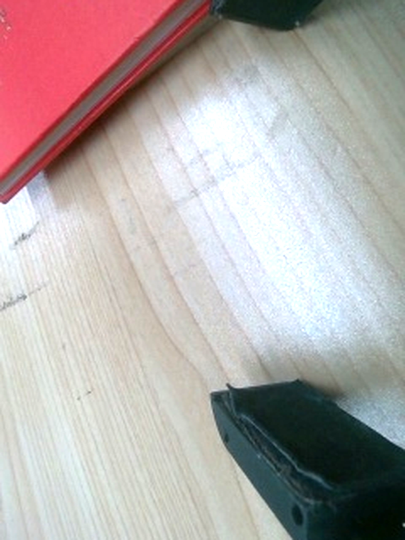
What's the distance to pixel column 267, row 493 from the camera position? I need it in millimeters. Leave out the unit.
66

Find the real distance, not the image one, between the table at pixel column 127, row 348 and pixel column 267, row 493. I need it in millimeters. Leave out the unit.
68

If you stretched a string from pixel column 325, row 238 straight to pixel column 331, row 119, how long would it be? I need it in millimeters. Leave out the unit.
30

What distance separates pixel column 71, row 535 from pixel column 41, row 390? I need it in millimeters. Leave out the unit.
53

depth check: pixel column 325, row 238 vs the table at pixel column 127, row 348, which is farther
table at pixel column 127, row 348

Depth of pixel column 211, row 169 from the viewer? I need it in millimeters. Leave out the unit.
105

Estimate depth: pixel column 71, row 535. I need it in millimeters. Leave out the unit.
140

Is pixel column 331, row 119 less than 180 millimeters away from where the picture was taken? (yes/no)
yes

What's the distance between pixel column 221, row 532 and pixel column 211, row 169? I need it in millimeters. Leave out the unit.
106

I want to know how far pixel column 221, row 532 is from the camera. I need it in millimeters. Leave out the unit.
112

